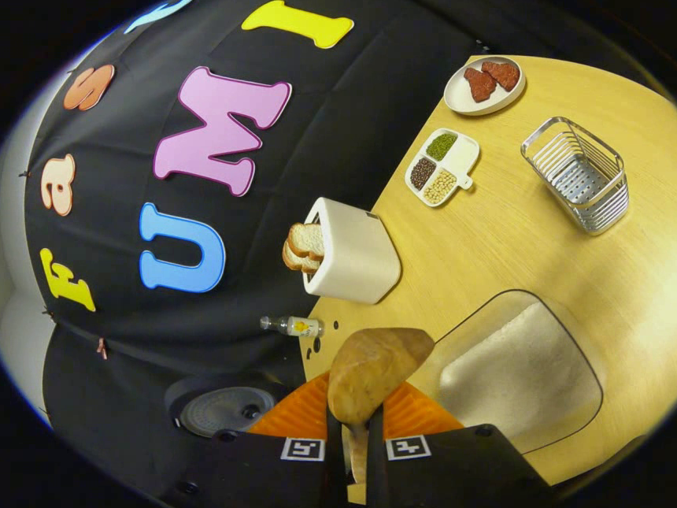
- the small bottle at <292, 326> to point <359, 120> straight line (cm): 64.4
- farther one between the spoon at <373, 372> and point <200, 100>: point <200, 100>
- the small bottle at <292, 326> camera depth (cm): 64.6
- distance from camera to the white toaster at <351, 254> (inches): 16.0
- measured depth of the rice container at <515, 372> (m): 0.198
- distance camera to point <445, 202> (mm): 403
